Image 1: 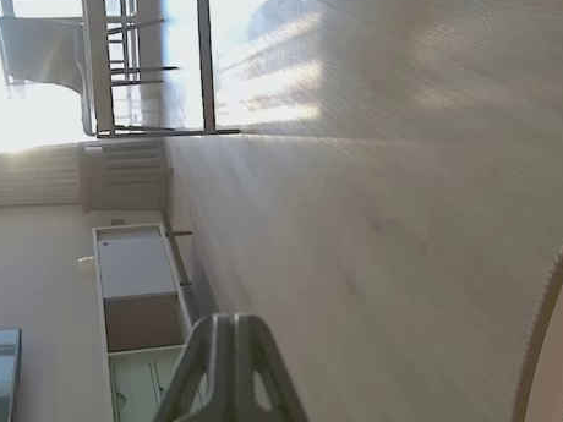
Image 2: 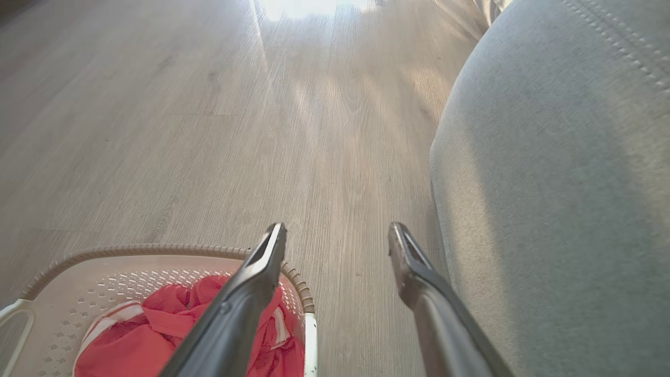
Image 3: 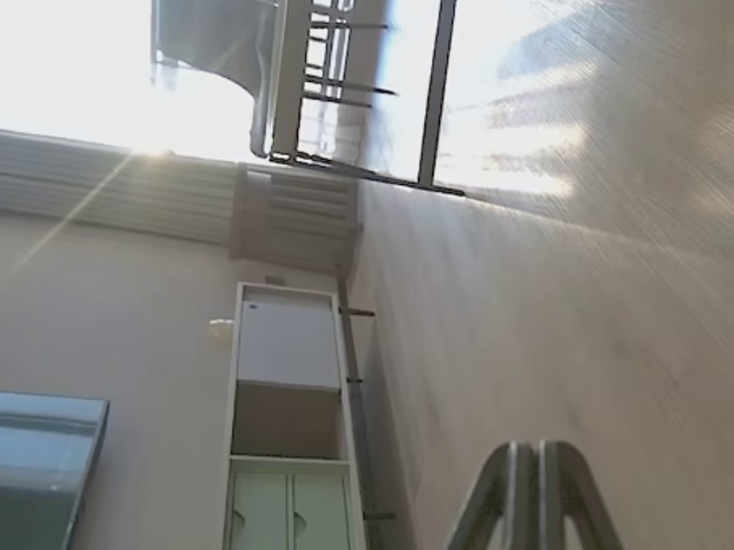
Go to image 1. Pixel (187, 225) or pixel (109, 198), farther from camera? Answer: Pixel (109, 198)
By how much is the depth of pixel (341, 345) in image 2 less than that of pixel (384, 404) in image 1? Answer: 77 centimeters
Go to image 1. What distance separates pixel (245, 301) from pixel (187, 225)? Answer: 114 centimeters
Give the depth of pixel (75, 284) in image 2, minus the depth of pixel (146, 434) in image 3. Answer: -281 centimeters
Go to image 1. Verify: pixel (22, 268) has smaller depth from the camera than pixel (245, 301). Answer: No
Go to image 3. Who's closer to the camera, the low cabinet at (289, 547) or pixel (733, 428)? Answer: Pixel (733, 428)
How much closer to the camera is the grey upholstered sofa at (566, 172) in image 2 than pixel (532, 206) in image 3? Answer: 132 centimeters
